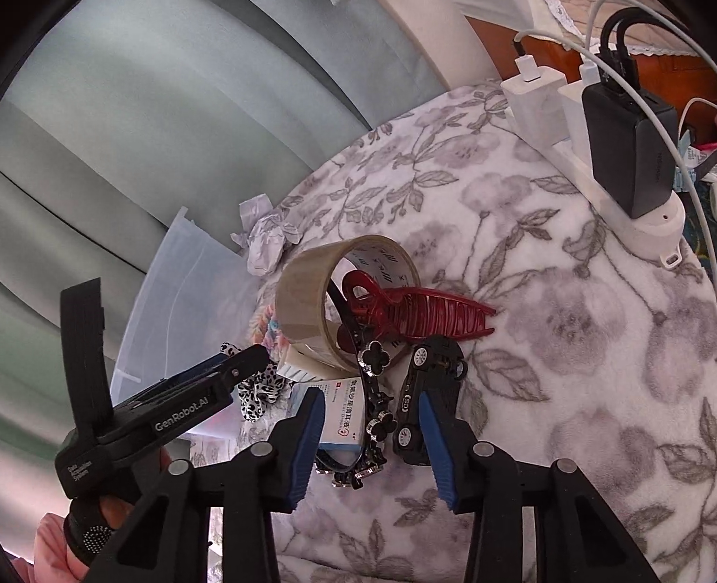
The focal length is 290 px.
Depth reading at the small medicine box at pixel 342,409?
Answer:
6.7 inches
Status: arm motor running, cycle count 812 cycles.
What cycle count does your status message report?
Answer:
812 cycles
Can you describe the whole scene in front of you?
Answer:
I see a floral fabric surface with a roll of tape, a dark red claw clip, a black toy car, a small box and other small items gathered together. A translucent plastic bin and pale green curtains are on the left, along with another gripper device. A white power strip with chargers and cables plugged in is at the upper right.
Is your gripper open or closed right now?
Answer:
My gripper is open, with a gap between its two fingers.
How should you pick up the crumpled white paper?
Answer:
I should pinch it lightly, since it is soft and could tear or be squashed further.
